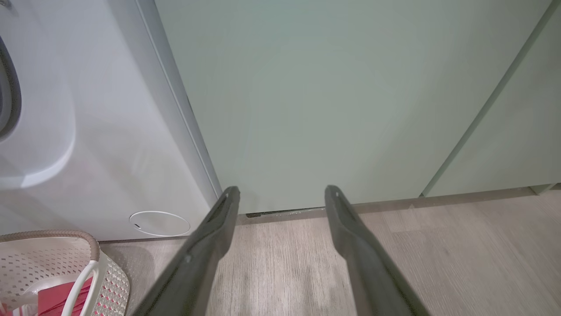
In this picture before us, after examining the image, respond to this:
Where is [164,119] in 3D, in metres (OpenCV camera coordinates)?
(-0.149, -0.073, 0.270)

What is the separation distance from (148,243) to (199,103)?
1.413ft

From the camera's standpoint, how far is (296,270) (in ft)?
1.576

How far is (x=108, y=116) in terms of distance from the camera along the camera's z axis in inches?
10.10

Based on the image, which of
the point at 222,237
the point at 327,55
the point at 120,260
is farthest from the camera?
the point at 120,260

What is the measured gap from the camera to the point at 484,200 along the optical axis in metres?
0.587

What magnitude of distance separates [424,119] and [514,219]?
49.9cm

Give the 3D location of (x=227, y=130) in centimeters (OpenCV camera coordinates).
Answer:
(-7.8, -6.6, 30.6)

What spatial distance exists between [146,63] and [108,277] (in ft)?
1.240

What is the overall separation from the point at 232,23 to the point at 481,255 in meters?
0.678

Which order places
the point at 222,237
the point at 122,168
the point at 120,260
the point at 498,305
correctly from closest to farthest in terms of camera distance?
the point at 222,237 < the point at 122,168 < the point at 498,305 < the point at 120,260

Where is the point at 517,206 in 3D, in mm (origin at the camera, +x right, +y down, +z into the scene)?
(663, 82, 572)

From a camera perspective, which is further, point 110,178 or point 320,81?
point 110,178

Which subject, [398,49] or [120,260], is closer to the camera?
[398,49]

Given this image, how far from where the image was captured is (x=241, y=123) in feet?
0.985

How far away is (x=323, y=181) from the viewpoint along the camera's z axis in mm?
412

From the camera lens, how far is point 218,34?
21.7 centimetres

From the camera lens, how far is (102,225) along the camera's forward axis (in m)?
0.443

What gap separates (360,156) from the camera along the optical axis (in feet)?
1.218

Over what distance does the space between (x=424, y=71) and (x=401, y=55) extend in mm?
45

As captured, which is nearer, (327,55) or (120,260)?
(327,55)

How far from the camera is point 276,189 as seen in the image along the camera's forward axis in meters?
0.419

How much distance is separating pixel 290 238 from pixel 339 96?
36.4cm
